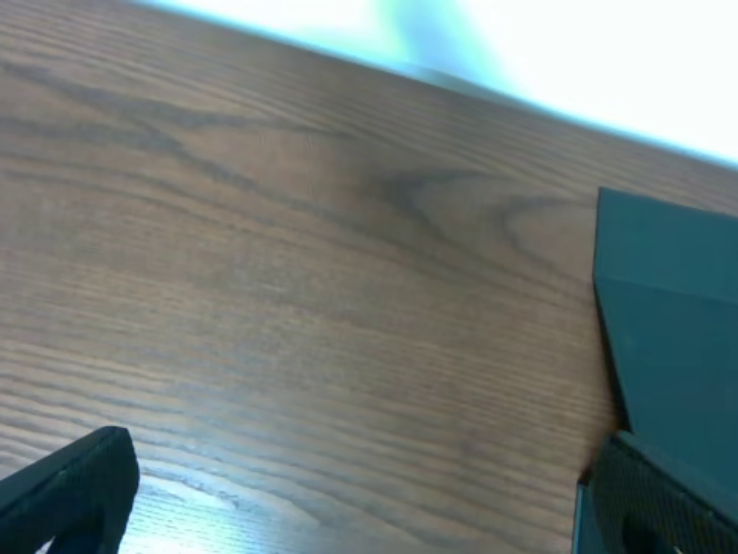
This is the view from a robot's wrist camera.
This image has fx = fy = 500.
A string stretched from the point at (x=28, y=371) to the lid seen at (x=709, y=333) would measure 50.7 centimeters.
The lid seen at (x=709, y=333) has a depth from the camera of 39.6 centimeters.
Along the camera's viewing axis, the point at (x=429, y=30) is 38.9 centimeters out.
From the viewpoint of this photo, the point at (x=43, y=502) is 6.9 centimeters away.
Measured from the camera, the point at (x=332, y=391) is 36.4 centimeters away.
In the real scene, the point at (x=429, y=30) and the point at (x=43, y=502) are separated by 40.1 centimeters, point to point.
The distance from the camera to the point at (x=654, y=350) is 37.4 centimeters.
